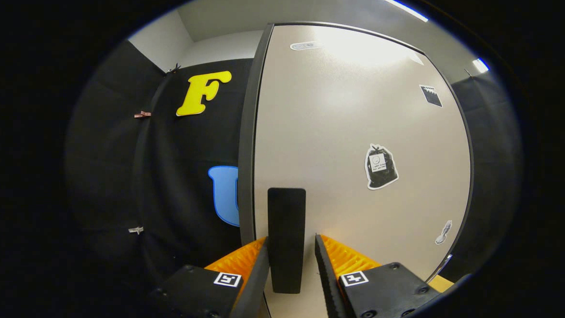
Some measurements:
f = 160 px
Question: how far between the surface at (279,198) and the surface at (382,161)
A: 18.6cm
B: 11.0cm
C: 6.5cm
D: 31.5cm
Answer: B

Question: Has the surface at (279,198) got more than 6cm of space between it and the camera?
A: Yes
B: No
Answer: A

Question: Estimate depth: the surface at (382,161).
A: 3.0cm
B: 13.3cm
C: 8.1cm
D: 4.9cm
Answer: B

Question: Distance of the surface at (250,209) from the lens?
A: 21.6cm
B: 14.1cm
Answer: B

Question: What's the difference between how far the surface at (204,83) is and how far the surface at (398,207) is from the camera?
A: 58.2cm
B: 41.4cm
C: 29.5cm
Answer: A

